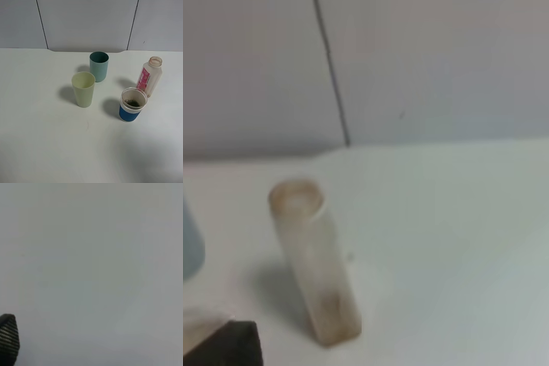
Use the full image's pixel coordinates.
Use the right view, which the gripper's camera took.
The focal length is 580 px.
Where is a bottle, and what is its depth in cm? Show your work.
Position in the image: (314, 265)
Endpoints: (290, 268), (340, 252)
Span in pixels = sqrt((340 - 290)^2 + (268 - 252)^2) = 52 px
Actual span: about 3.9 cm
Depth = focal length * actual span / span in pixels = 580 * 3.9 / 52 = 43.5 cm
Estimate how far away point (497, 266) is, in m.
0.576
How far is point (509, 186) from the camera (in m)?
0.677
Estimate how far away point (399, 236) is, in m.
0.616
